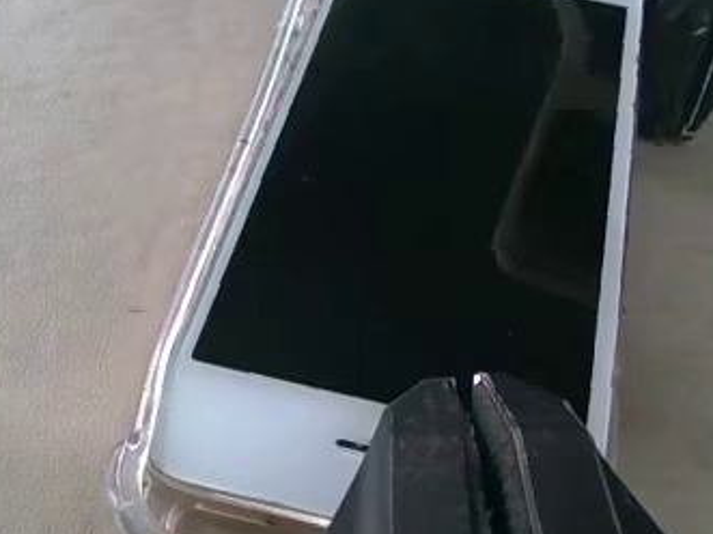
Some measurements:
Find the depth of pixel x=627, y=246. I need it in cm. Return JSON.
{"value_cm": 14.4}

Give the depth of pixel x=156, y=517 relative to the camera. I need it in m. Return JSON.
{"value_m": 0.100}

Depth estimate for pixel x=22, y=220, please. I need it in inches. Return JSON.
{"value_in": 5.2}

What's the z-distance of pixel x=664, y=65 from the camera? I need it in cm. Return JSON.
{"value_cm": 15.6}

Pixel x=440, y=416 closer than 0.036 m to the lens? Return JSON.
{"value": false}

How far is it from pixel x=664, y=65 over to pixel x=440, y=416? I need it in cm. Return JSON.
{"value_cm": 9.9}

